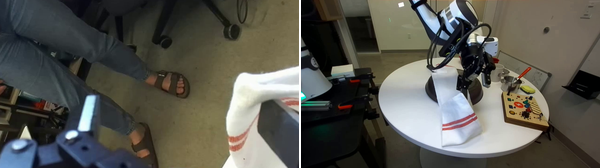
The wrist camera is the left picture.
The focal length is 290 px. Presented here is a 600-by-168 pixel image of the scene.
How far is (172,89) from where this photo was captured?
5.085 ft

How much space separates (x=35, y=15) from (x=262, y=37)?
3.145 feet

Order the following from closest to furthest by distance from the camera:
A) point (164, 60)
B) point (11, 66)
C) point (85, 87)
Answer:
1. point (11, 66)
2. point (85, 87)
3. point (164, 60)

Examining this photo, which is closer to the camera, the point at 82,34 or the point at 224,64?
the point at 82,34

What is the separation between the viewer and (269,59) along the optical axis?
1276 millimetres

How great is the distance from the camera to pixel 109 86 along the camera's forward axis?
7.107 ft

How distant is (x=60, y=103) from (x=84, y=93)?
3.81 inches

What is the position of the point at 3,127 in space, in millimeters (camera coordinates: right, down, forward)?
(-711, 213, 1368)

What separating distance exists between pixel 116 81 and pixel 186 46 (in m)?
0.668

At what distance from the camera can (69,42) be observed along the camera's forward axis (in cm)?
104.5

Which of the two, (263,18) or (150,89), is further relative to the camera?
(150,89)

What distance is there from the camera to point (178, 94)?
154.6 cm

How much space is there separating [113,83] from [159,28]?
1.964 feet

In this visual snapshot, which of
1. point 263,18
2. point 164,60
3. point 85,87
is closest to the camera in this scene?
point 85,87

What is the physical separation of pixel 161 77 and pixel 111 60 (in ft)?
1.316

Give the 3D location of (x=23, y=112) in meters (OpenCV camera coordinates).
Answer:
(-0.643, 0.145, 1.437)

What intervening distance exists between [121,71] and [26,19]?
0.610 metres

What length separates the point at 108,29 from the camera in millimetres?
2214

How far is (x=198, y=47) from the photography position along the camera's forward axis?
159.3cm

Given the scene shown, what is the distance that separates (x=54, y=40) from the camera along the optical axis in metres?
1.009

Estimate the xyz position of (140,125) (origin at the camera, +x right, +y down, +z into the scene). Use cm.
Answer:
(-5.4, 22.9, 160.2)

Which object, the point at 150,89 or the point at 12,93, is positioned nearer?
the point at 12,93

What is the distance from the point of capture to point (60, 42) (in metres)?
1.026
